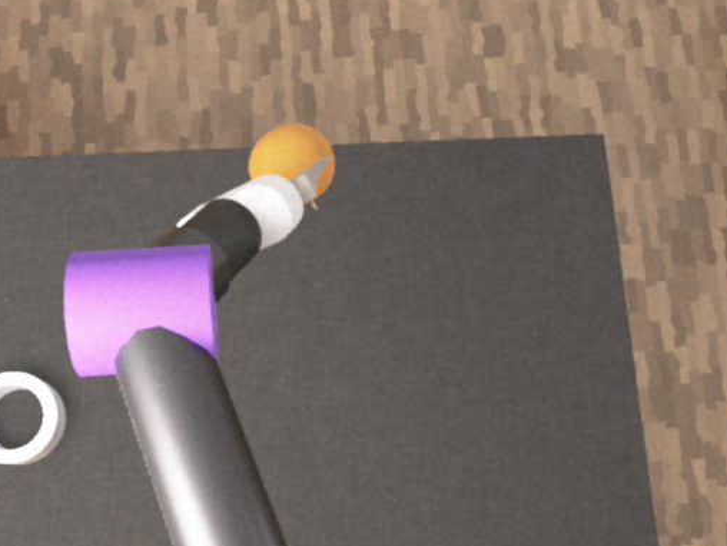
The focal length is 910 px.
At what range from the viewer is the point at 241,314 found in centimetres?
112.6

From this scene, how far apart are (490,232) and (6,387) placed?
628mm

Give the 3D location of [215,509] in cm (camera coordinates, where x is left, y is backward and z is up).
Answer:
(9.2, -55.8, -14.7)

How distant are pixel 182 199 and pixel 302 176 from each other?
1.424 feet

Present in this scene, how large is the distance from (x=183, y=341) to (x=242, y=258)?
0.436 feet

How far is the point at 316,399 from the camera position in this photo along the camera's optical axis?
1112mm

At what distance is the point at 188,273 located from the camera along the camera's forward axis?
61.6 cm

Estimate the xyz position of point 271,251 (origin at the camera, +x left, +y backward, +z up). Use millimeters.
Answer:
(117, -1149, 27)

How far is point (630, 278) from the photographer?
6.575ft

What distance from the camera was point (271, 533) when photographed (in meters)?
0.567

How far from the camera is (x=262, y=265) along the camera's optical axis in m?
1.144

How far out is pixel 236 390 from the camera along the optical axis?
1.104 meters

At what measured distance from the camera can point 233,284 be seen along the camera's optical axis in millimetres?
1134

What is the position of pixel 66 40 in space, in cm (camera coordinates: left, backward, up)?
(66.1, -200.3, 51.6)

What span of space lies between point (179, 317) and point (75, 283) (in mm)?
74

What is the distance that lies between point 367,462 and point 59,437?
371 mm

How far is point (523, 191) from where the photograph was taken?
1.202 meters

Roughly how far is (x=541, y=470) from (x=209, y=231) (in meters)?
0.603
